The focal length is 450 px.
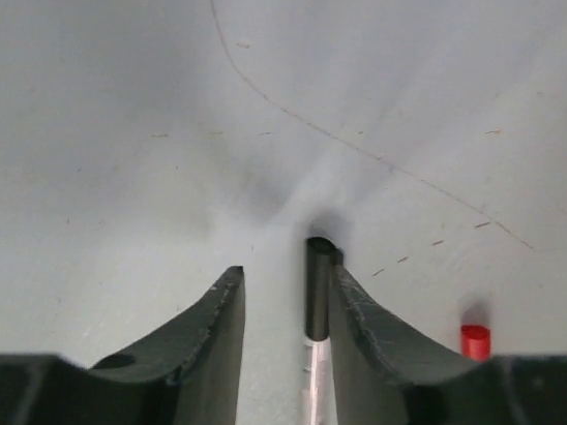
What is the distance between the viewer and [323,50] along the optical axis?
14.5 cm

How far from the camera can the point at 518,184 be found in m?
0.174

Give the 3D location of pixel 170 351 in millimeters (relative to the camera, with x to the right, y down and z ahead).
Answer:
(-20, 25, 79)

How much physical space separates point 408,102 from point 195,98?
73mm

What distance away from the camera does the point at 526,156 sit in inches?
6.70

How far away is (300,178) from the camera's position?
0.161 m

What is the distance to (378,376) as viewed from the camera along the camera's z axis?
71 mm

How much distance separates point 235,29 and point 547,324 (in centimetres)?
18.9

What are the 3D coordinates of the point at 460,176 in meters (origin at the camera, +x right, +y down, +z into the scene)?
(0.068, -0.014, 0.169)

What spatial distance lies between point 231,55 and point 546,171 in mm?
129

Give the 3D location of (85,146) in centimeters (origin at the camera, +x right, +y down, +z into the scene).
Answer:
(-6.4, -2.1, 14.6)

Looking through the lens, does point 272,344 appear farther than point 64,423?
Yes

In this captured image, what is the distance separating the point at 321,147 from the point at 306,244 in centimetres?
3.7

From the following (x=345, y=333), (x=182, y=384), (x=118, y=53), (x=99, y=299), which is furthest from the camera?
(x=99, y=299)

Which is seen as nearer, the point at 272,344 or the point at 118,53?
the point at 118,53

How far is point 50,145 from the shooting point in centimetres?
14.4

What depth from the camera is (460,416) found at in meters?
0.046

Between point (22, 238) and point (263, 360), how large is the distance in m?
0.104

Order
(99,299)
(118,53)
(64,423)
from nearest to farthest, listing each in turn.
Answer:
(64,423) → (118,53) → (99,299)

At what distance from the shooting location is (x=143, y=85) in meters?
0.142

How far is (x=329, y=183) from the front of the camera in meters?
0.163

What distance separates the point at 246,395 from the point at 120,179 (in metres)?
0.109

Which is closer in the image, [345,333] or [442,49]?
[345,333]
